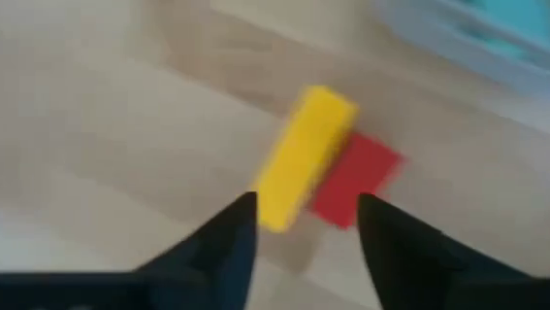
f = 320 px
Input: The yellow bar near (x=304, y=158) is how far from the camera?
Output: 0.146 m
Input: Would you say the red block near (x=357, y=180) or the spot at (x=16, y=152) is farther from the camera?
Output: the spot at (x=16, y=152)
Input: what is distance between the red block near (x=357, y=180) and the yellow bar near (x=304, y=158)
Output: 0.031 m
